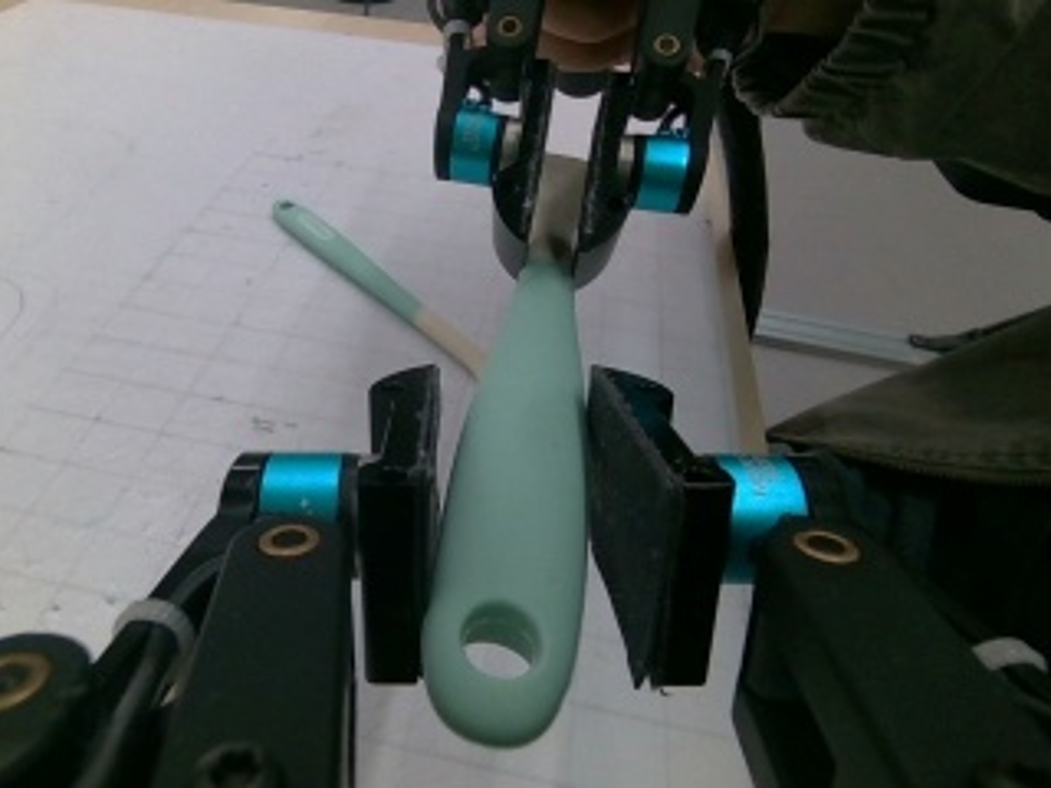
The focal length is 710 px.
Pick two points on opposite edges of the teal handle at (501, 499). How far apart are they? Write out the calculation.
True size ≈ 1.6 cm
Edges: (447, 493), (584, 510)
Size in pixels = √((584 − 447)² + (510 − 493)²) = 138 px
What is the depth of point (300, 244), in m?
0.32
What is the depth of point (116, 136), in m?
0.39
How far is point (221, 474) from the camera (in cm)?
22.5
